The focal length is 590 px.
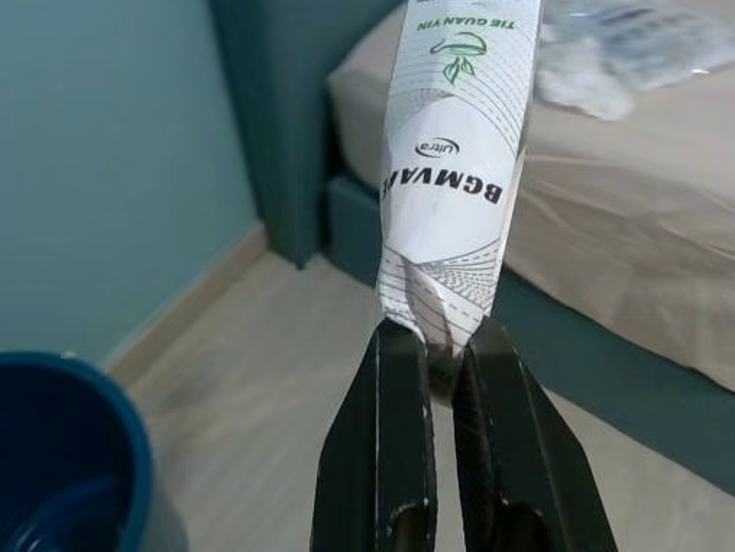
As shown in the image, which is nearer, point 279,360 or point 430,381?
point 430,381

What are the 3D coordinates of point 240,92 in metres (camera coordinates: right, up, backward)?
(-0.171, 0.250, -0.805)

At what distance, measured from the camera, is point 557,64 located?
2.383 ft

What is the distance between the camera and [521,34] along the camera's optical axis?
0.385ft

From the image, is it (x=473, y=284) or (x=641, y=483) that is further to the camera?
(x=641, y=483)

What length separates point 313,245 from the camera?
40.55 inches

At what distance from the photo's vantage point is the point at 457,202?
0.335ft

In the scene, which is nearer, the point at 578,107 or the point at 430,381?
the point at 430,381

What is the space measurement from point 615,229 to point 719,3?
0.434 meters

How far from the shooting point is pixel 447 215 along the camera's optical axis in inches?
3.98

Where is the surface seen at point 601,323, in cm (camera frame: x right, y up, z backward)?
(28.7, -5.8, -72.8)

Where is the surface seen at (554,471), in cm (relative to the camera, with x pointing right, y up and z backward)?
(2.2, -2.3, -7.0)

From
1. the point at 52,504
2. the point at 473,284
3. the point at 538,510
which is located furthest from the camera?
the point at 52,504

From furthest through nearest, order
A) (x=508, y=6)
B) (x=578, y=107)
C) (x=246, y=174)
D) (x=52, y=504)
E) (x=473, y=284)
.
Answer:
(x=246, y=174) > (x=52, y=504) > (x=578, y=107) > (x=508, y=6) > (x=473, y=284)

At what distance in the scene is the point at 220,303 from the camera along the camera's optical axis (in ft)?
3.383

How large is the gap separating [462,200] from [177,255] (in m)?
0.851

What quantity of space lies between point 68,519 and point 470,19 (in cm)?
84.8

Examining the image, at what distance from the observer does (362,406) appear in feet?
0.262

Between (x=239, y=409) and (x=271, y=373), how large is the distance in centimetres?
7.3

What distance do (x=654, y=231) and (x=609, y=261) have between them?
61mm

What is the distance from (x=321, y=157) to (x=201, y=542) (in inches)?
21.49

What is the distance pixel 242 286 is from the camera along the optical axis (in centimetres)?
105.9

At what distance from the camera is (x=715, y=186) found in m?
0.558
